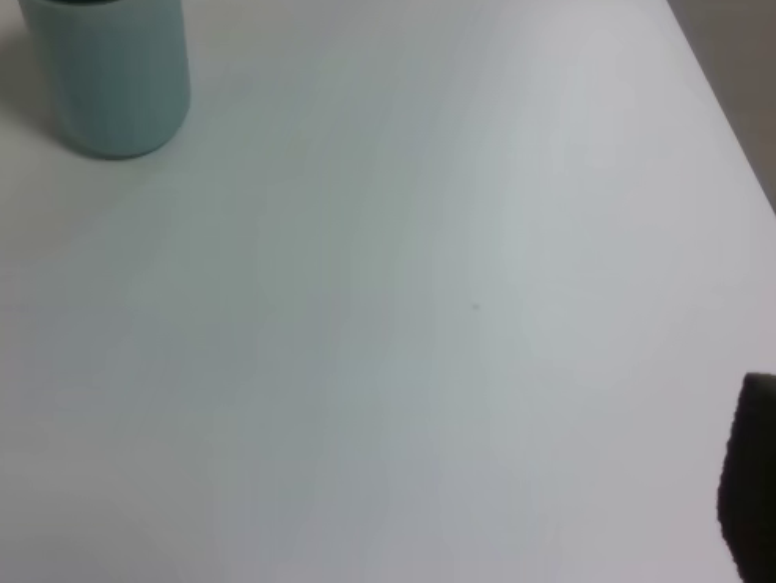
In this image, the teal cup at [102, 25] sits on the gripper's left.
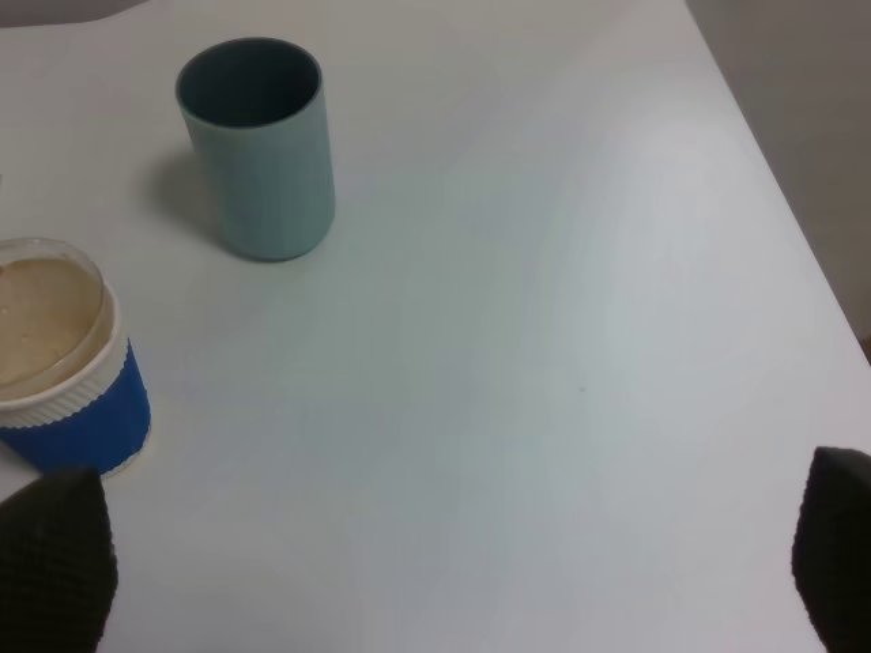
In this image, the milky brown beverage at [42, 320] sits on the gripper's left.
